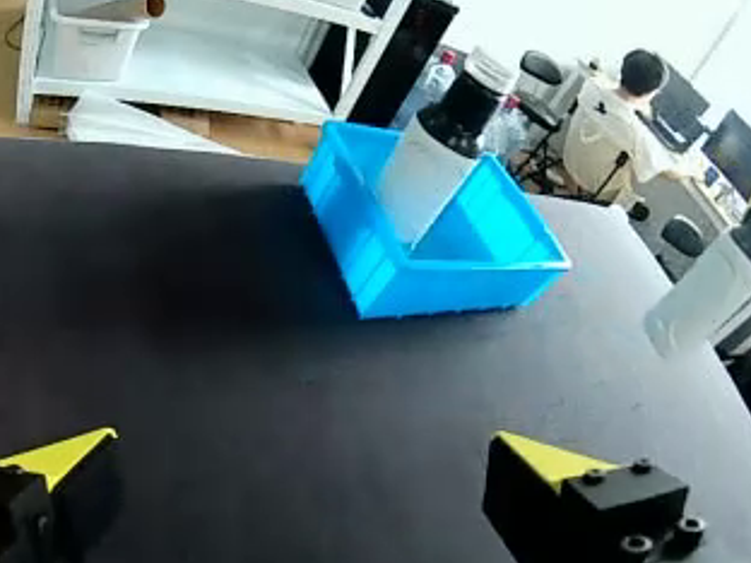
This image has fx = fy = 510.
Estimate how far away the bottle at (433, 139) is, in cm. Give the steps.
True size ≈ 6.0 cm
Endpoints: (409, 123), (472, 167)
Size in the image = √((472 − 409)² + (167 − 123)²) = 77 px
Distance from the camera = focal length × true size / size in the image = 510 × 6.0 / 77 = 39.7 cm
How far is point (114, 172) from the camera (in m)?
0.396
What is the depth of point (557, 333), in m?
0.495
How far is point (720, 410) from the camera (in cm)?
55.9
